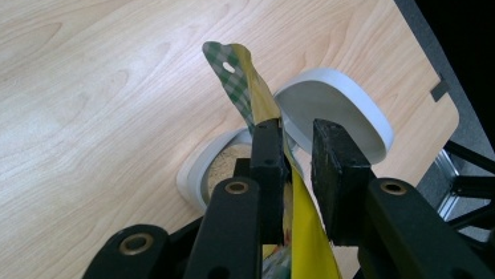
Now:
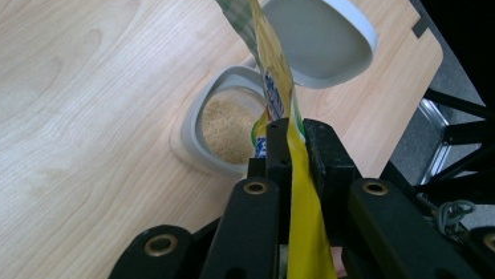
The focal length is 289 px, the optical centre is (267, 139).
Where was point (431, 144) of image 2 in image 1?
[440, 192]
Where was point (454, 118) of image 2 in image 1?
[465, 169]
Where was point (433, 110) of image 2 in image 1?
[444, 159]
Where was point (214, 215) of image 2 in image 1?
hidden
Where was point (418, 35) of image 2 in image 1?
[436, 98]
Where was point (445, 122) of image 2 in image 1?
[455, 172]
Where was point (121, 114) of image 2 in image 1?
[135, 153]
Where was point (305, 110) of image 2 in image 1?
hidden
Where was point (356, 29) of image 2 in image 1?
[373, 127]
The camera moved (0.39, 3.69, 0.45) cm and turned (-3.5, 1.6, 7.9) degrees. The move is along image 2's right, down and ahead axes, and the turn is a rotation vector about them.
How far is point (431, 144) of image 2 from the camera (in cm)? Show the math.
Same point in image 1: (440, 192)
Lens distortion: small
With the camera's turn undone = (440, 192) rotated by (3.5, -1.6, -7.9) degrees = (432, 150)
Parallax in y = 150 - 144 = 6 px, too small to triangulate
Depth ≈ 147.7 cm
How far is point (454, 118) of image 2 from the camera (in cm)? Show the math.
Same point in image 1: (465, 169)
Lens distortion: small
With the camera's turn undone = (465, 169) rotated by (3.5, -1.6, -7.9) degrees = (454, 125)
Parallax in y = 125 - 118 = 7 px, too small to triangulate
Depth ≈ 148.4 cm
